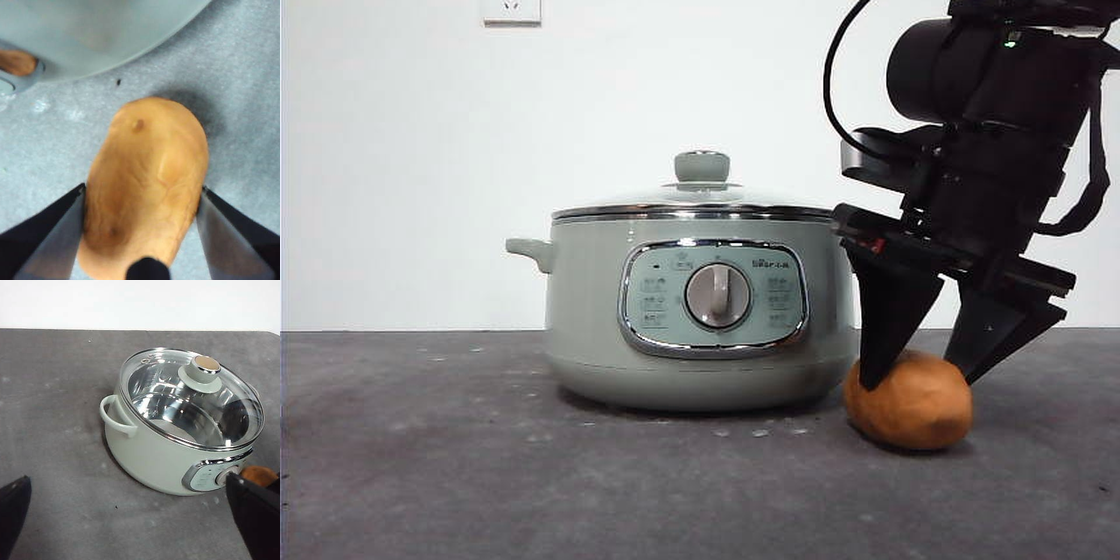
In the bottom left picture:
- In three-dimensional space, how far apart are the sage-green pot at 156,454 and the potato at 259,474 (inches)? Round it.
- Roughly 8 inches in a straight line.
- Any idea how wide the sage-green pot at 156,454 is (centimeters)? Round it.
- Something like 21 centimeters.
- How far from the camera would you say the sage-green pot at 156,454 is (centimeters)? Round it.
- Roughly 40 centimeters.
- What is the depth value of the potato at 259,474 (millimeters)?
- Close to 500 millimeters.
